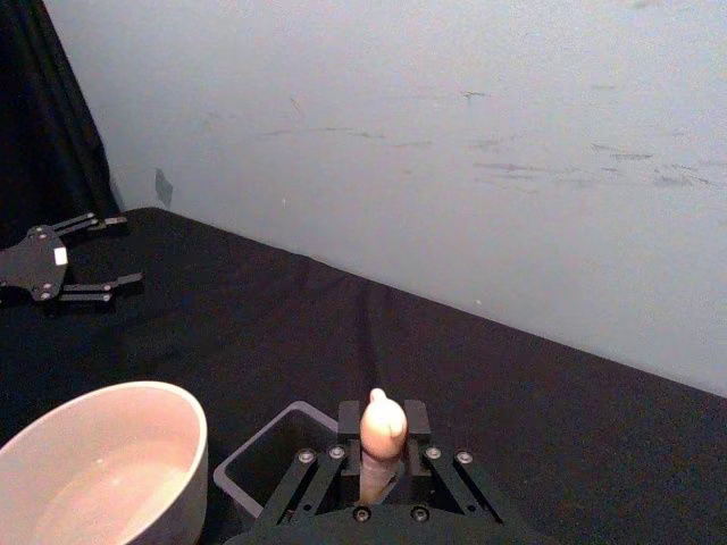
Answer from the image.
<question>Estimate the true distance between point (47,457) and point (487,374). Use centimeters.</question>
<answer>33.1 centimeters</answer>
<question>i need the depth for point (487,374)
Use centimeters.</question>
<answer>38.9 centimeters</answer>
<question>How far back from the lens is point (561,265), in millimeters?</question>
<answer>394 millimeters</answer>
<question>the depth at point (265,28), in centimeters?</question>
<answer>48.9 centimeters</answer>
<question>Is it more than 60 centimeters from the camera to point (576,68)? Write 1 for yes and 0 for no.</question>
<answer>0</answer>
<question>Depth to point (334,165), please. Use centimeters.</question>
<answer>51.4 centimeters</answer>
